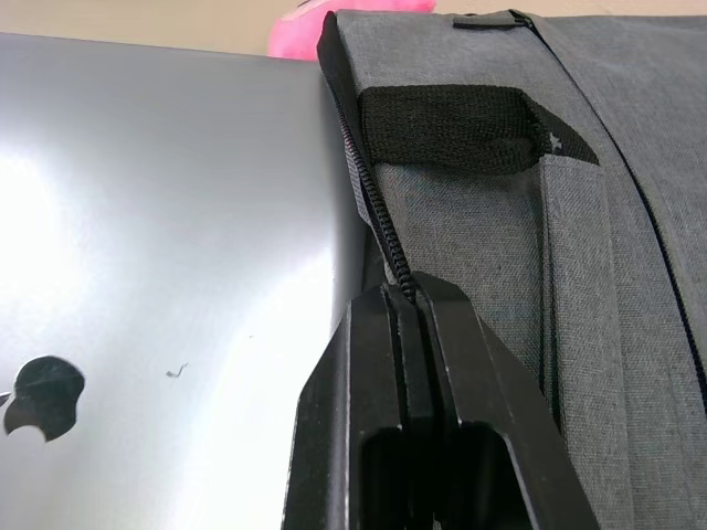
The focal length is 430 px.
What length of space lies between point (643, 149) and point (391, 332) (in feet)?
0.364

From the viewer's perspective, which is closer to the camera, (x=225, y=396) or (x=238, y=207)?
(x=225, y=396)

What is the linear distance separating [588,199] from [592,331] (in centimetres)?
3.6

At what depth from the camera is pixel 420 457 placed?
6.1 cm

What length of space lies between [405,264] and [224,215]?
7.0cm

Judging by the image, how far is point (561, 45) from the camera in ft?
0.541

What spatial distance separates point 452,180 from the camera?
11.9 cm

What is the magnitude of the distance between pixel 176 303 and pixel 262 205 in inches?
1.55

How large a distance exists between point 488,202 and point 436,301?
0.165 feet

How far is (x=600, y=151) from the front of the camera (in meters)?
0.127

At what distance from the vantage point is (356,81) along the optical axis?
138mm

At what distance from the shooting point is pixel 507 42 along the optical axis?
0.542 ft

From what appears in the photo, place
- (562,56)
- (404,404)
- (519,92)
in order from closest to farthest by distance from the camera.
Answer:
(404,404) → (519,92) → (562,56)

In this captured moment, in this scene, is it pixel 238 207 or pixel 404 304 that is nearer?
pixel 404 304

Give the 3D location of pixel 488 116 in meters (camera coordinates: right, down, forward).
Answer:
(0.038, -0.041, 0.122)

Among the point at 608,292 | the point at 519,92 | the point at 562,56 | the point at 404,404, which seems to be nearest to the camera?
the point at 404,404

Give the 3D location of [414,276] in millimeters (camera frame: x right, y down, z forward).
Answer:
(12, 2, 87)

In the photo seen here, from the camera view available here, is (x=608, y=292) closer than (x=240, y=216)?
Yes

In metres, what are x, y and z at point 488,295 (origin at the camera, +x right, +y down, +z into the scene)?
(0.031, 0.007, 0.101)

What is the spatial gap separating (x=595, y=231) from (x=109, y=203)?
0.141 metres

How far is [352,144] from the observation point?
0.120 metres

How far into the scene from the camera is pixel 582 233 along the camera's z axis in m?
0.105

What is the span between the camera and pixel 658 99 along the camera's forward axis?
0.149 meters
